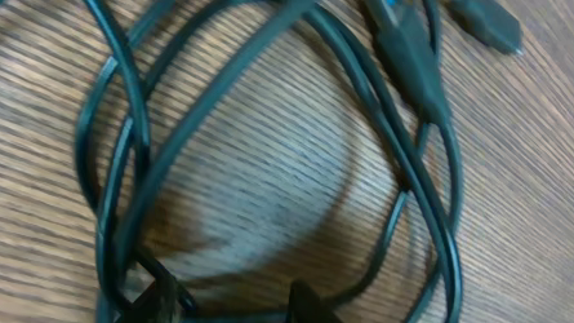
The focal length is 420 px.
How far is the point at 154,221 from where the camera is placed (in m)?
0.10

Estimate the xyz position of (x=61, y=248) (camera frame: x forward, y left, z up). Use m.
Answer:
(0.091, 0.052, -0.020)

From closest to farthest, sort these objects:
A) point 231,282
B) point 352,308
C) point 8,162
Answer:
point 8,162
point 231,282
point 352,308

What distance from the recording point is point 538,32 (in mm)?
165

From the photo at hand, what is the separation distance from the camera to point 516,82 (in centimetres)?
16.5

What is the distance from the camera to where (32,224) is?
3.41 inches

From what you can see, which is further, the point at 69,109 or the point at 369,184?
the point at 369,184

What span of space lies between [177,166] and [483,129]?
4.57 inches

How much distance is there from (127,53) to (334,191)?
0.07 meters

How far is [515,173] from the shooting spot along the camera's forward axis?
0.591ft

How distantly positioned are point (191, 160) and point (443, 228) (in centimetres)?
8.6

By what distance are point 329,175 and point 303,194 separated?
0.01 meters

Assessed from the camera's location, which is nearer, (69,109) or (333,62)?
(69,109)

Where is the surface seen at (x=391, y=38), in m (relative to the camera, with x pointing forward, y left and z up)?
(0.118, -0.028, 0.034)

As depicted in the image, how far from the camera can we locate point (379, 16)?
115 mm

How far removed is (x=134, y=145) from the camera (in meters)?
0.09

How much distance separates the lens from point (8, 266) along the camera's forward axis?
0.09 meters

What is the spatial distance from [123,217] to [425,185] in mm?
91

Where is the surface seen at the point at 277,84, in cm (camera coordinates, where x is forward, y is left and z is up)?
(11.1, 0.3, 2.0)

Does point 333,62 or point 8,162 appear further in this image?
point 333,62

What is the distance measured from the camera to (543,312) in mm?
223

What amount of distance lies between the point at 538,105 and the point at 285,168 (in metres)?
0.12

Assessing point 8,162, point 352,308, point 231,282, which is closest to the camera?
point 8,162
